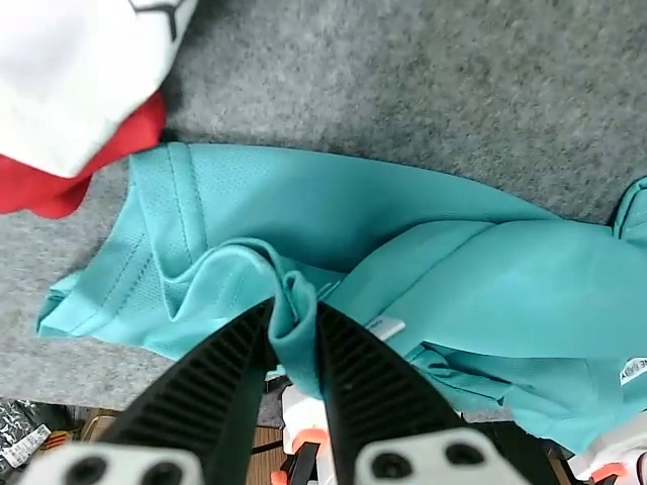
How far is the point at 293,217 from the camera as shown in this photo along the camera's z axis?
0.578 feet

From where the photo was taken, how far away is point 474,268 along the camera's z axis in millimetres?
178

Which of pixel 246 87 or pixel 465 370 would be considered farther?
pixel 465 370

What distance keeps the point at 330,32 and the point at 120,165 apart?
84 millimetres

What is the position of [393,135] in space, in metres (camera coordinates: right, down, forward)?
(0.030, -0.037, 0.166)

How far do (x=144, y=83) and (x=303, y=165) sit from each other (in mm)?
66

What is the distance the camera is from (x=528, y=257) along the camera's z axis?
180 millimetres

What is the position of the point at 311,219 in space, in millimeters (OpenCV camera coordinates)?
(0, -7, 178)

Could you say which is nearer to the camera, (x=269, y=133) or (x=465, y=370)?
(x=269, y=133)

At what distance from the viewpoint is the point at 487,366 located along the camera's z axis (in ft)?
0.728

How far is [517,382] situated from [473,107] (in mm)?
137

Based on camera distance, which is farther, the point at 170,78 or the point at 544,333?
the point at 544,333

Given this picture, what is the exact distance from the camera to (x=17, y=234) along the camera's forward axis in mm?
177

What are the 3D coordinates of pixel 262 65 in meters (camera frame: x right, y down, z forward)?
(-0.016, -0.054, 0.146)

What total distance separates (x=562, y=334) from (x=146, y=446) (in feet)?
0.608

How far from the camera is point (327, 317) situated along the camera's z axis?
11.9 centimetres

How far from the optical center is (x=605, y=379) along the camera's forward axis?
0.237 metres

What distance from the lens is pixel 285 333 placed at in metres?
0.118

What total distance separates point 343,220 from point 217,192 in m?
0.049

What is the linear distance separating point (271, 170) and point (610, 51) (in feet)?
0.401

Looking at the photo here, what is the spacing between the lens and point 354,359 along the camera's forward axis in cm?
10.2
